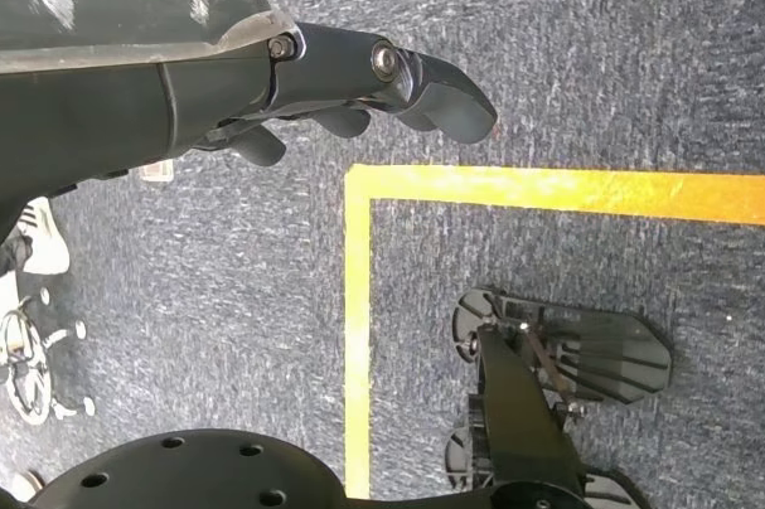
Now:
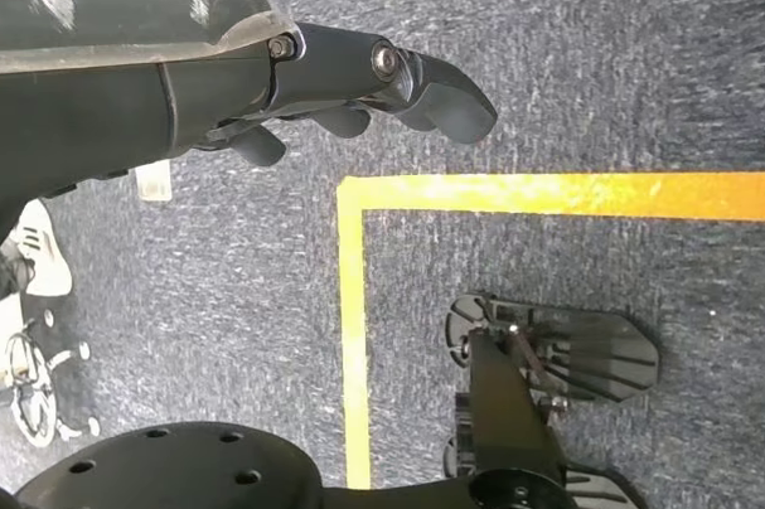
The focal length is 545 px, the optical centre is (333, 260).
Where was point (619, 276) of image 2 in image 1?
[634, 277]
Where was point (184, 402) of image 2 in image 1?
[181, 386]
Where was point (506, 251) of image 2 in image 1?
[517, 246]
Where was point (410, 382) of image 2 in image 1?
[413, 375]
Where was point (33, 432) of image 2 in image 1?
[27, 410]
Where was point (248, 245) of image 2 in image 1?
[251, 229]
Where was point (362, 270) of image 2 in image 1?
[368, 260]
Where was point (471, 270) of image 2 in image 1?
[481, 264]
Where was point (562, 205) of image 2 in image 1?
[578, 202]
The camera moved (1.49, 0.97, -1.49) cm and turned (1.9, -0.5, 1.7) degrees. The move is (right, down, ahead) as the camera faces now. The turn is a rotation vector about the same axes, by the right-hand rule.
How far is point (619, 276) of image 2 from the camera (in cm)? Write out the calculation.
In image 1: (634, 277)
Lens distortion: small
Corrected for the turn = (634, 277) rotated by (-1.9, 0.5, -1.7) degrees = (641, 286)
Parallax in x = 641 - 619 = 22 px
Pixels from centre = 641 - 333 = 308 px
Depth = (focal length * move right - pixels from centre * move ahead) / parallax = (545 * 1.49 - 308 * (-1.49)) / 22 = (812.05 - (-458.92)) / 22 = 1270.97 / 22 = 57.8 cm
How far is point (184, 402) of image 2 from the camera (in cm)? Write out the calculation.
In image 1: (181, 386)
Lens distortion: small
Corrected for the turn = (181, 386) rotated by (-1.9, 0.5, -1.7) degrees = (189, 409)
Parallax in y = 409 - 402 = 7 px, too small to triangulate
Depth: about 109.1 cm
